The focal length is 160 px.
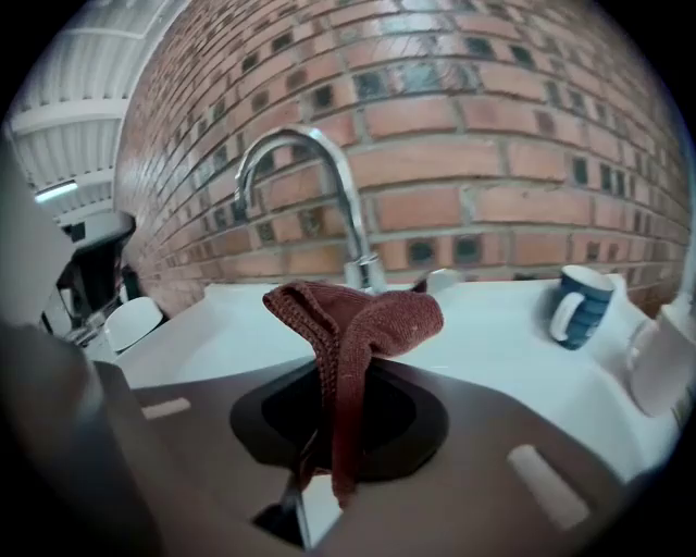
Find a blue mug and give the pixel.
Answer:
[581,305]

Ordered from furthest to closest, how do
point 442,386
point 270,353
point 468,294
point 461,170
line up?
point 270,353 → point 468,294 → point 461,170 → point 442,386

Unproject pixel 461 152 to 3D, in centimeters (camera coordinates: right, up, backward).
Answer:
(14.3, 15.3, -15.0)

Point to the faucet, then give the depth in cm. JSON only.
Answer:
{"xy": [347, 199], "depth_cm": 14.9}

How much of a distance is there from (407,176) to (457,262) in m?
0.14

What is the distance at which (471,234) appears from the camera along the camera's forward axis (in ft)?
0.61

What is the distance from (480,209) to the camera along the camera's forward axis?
170 mm

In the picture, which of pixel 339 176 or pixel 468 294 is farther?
pixel 468 294

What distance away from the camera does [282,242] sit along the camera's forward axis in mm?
286

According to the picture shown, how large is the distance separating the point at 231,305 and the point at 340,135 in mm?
408

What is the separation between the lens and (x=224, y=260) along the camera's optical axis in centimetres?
36.6

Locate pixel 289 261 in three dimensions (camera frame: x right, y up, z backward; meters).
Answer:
(-0.107, 0.027, -0.298)

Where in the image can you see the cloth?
(358, 321)

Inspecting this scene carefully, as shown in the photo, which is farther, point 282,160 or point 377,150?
point 282,160

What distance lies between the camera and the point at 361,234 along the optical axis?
0.544 feet

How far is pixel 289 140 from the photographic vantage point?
131mm

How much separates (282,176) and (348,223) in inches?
6.60

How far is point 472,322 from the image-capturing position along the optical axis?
17.6 centimetres

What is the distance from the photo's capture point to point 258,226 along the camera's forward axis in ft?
0.95

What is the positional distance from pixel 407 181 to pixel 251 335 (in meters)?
0.35
